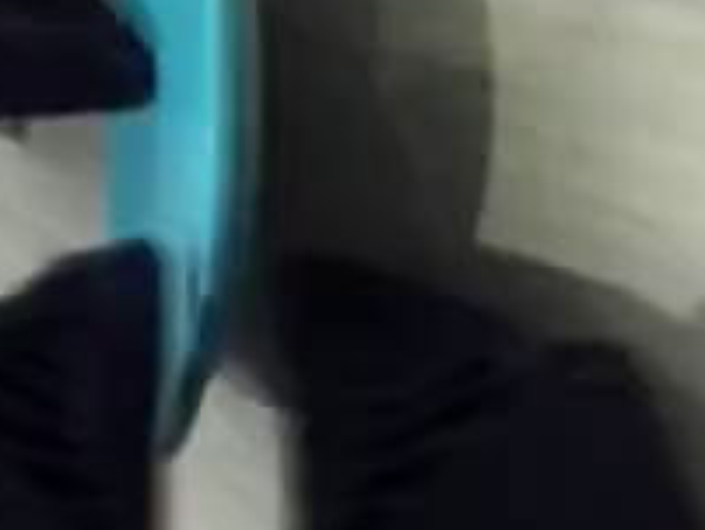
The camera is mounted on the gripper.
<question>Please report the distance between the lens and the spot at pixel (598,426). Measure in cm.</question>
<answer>16.0</answer>
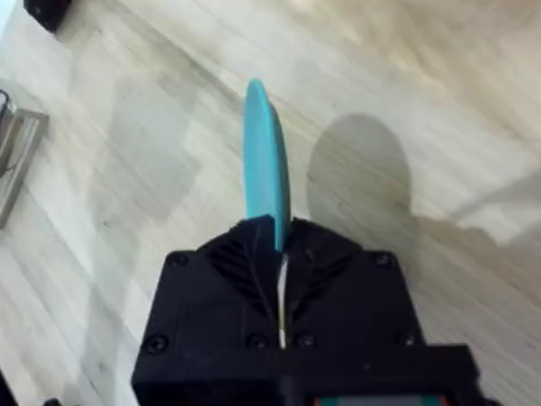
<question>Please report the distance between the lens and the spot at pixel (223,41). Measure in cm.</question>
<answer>40.3</answer>
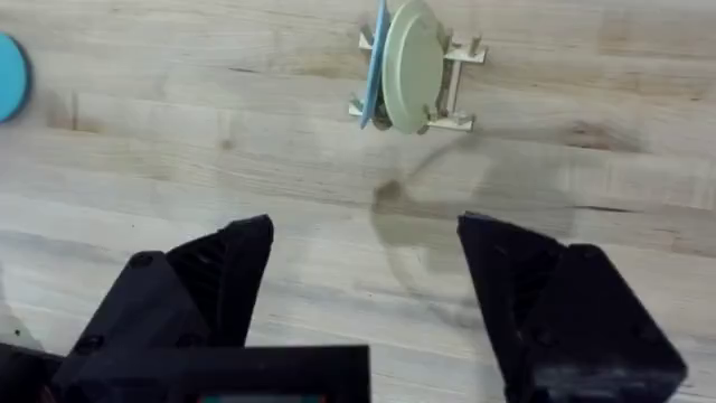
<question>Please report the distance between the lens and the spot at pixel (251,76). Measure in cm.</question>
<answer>45.7</answer>
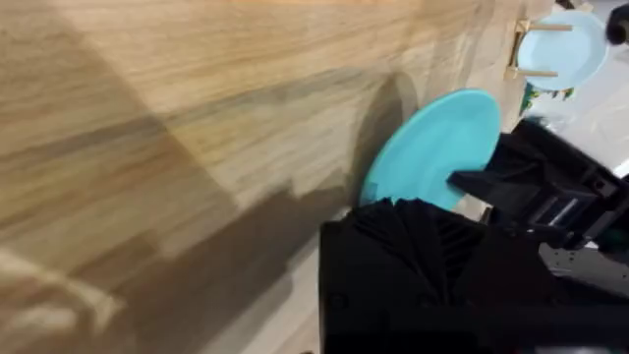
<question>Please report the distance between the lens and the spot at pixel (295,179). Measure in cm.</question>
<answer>16.0</answer>
